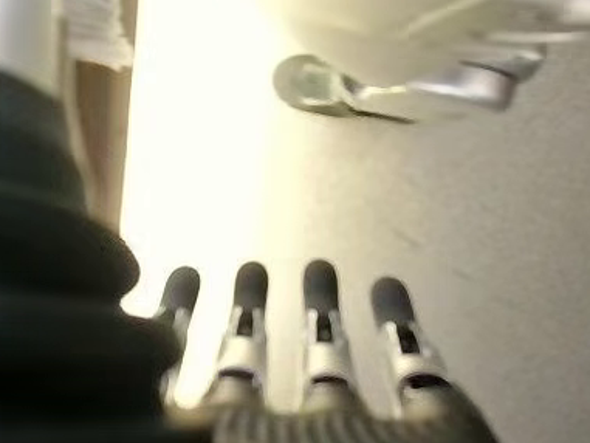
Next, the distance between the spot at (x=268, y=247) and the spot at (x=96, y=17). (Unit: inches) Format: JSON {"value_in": 12.1}
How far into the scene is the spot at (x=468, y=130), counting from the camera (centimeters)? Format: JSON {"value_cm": 57.8}
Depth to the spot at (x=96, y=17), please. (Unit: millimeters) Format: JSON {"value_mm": 379}
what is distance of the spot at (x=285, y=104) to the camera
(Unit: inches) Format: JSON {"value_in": 21.8}
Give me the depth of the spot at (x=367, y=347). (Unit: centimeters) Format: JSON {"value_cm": 61.4}
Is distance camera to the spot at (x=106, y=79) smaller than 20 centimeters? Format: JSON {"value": false}
